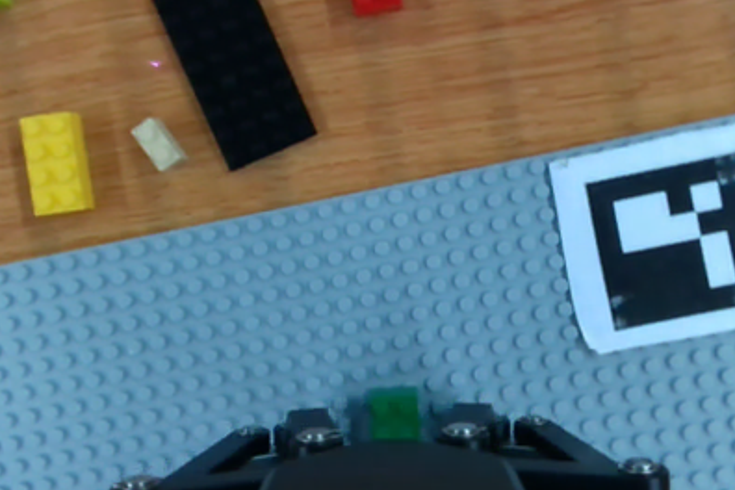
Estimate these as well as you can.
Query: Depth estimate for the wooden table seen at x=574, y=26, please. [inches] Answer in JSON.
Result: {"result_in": 10.9}
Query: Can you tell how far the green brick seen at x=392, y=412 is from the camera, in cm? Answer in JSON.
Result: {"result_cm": 27.1}
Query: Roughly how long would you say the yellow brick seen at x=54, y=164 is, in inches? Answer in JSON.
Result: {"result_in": 1.3}
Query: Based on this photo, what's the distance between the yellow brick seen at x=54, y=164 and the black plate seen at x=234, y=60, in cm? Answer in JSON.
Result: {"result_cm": 6.7}
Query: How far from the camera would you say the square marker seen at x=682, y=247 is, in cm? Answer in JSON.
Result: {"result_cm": 27.6}
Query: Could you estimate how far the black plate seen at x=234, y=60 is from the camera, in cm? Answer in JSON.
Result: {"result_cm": 27.5}
